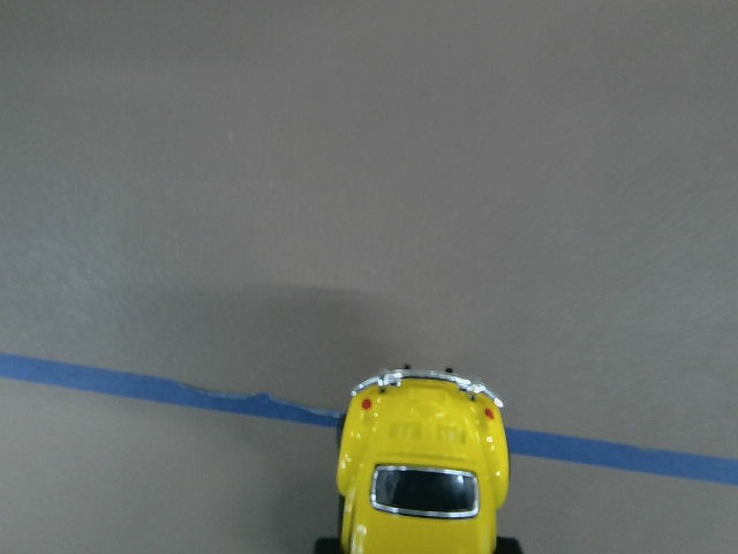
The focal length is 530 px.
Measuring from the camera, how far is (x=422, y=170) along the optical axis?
0.225 m

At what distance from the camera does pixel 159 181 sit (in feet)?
0.754

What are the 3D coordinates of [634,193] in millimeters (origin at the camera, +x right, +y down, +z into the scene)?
(110, -34, 221)

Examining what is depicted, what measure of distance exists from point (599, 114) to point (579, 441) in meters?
0.135

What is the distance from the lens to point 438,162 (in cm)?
22.5

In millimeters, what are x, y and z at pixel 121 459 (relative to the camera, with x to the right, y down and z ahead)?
(-104, 77, 222)

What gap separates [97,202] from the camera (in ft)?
0.755

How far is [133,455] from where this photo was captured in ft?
0.728

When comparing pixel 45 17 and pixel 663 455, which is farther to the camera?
pixel 45 17

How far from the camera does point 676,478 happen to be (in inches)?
8.28

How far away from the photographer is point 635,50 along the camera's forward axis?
22.4cm

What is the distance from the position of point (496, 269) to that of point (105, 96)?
0.612 ft

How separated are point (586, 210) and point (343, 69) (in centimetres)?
11.9

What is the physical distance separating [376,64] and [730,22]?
0.492ft

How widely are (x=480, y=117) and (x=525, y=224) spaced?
0.050 meters

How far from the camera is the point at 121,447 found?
0.222 metres

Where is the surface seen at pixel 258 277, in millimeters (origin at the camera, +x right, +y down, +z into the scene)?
(-46, 1, 224)

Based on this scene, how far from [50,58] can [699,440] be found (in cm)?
32.2

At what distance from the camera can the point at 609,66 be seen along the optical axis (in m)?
0.224

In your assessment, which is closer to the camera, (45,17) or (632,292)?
(632,292)
